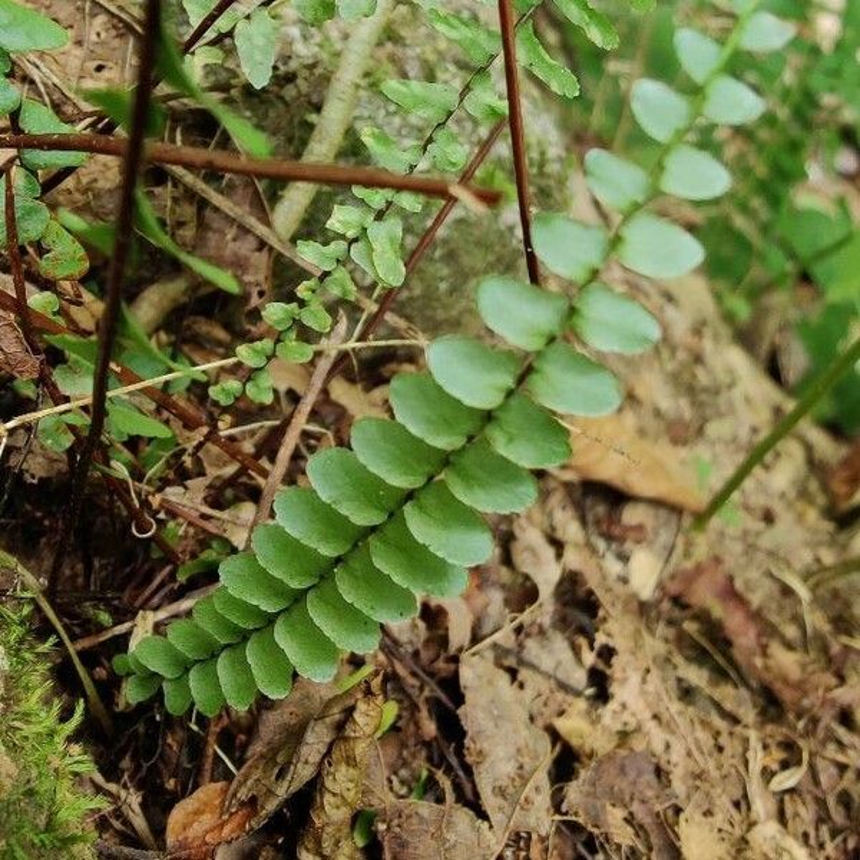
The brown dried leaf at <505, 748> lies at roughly 33.0 centimetres from the camera.
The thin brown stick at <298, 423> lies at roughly 31.5 centimetres from the camera.
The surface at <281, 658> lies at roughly 27.7 centimetres from the camera.
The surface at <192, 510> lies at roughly 31.4 centimetres from the camera.
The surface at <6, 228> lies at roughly 27.3 centimetres from the camera.
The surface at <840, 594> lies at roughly 42.2 centimetres from the camera.
